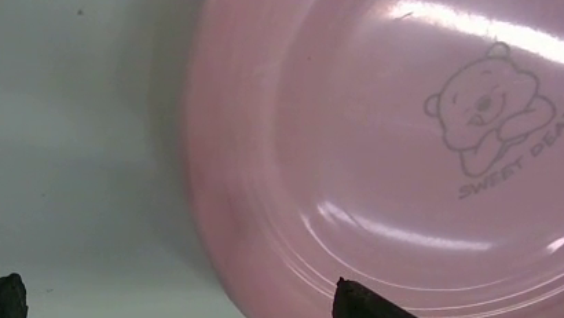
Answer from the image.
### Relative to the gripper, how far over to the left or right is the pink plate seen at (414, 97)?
Right: 0.073m

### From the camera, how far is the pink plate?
0.169m

